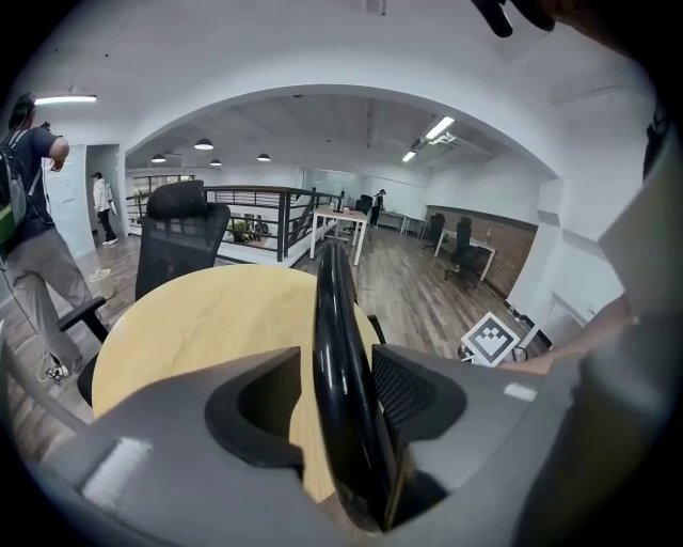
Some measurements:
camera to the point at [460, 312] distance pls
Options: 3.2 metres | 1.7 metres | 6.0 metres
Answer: 1.7 metres
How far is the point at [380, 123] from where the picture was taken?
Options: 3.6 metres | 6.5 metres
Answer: 3.6 metres
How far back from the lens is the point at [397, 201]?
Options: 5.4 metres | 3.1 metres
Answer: 5.4 metres
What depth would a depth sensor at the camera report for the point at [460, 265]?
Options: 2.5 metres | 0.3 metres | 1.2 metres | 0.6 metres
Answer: 2.5 metres
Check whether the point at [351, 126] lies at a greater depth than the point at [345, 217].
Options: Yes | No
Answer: Yes
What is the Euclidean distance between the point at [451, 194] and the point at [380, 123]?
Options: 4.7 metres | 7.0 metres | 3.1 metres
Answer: 3.1 metres
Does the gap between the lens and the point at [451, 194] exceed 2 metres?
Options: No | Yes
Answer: Yes
